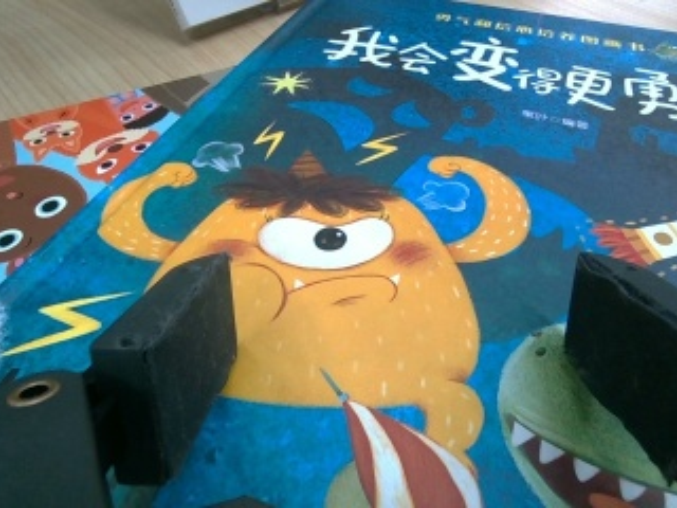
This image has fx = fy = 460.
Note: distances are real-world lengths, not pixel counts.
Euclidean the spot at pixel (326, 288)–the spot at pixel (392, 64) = 11.2 cm
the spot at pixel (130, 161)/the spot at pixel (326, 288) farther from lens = the spot at pixel (130, 161)
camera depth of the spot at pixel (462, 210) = 12.9 cm
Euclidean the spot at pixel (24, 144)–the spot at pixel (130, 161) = 4.3 cm
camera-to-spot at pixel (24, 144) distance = 17.2 cm
